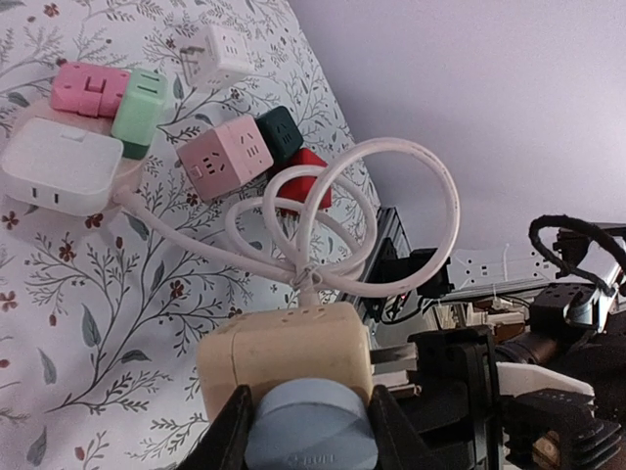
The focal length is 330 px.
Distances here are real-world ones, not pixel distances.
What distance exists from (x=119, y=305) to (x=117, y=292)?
1.0 centimetres

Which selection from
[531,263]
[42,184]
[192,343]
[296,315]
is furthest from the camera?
[531,263]

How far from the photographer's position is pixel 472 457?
133 mm

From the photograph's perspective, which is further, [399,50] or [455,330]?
[399,50]

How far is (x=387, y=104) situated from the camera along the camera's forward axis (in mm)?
663

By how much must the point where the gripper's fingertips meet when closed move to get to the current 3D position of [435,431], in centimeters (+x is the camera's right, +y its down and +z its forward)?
(6.5, 5.2, 5.2)

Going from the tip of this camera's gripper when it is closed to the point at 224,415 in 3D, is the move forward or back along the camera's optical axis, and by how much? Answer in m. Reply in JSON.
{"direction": "back", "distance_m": 0.020}

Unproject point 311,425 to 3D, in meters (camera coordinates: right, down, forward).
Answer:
(0.000, 0.048, 0.073)

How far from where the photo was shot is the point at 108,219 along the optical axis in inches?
9.14

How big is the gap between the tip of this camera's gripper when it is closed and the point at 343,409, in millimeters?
21

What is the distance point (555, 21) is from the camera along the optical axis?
1.409ft

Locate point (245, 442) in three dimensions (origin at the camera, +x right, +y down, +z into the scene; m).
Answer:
(-0.015, 0.047, 0.064)

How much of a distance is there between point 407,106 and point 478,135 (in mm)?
167

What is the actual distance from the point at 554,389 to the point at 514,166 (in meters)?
0.665

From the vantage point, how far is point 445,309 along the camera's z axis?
107.2 cm

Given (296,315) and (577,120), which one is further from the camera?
(577,120)

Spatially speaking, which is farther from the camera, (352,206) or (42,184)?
(352,206)

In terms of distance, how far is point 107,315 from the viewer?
21.6 centimetres

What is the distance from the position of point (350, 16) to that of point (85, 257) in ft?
2.102

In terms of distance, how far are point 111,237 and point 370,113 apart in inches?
23.44

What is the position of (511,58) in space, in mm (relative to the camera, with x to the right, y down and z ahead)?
(393, -336, 512)

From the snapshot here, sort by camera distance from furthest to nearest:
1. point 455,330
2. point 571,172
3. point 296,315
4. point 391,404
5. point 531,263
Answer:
point 571,172 > point 531,263 > point 455,330 > point 296,315 > point 391,404

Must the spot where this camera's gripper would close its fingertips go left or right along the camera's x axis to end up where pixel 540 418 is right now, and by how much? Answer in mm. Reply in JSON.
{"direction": "right", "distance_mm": 90}

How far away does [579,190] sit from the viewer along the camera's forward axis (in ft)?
1.961

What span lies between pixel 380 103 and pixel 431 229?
1.145ft

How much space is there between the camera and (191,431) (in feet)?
0.814

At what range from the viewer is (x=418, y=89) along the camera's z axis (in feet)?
2.042
